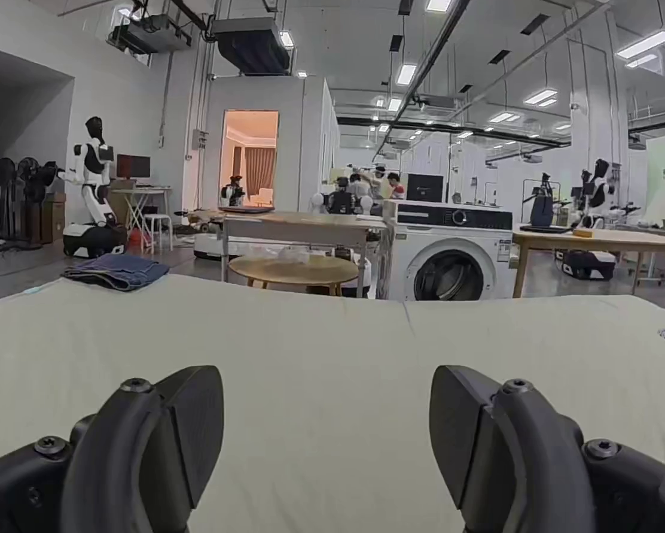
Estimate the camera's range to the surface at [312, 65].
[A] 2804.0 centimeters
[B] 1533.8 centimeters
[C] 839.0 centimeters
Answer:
C
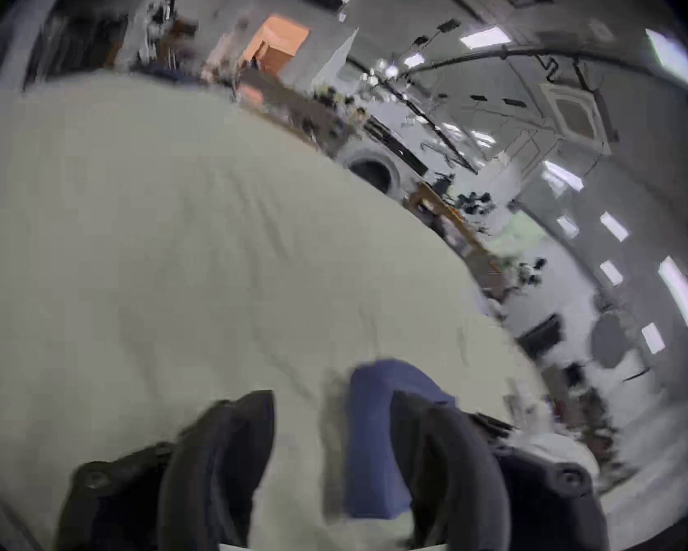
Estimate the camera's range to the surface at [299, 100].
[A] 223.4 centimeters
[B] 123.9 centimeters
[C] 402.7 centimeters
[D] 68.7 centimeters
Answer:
B
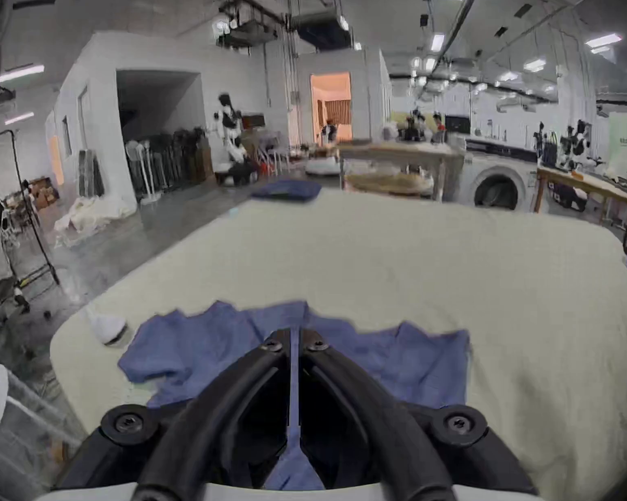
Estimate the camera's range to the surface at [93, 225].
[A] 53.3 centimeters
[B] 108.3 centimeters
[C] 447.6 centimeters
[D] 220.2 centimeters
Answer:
D
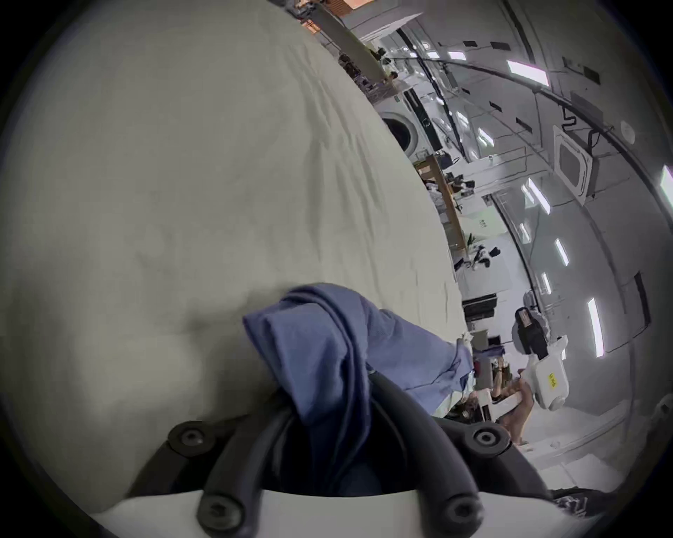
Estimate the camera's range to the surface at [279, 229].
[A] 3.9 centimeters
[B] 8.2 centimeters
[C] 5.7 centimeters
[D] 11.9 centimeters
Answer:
D
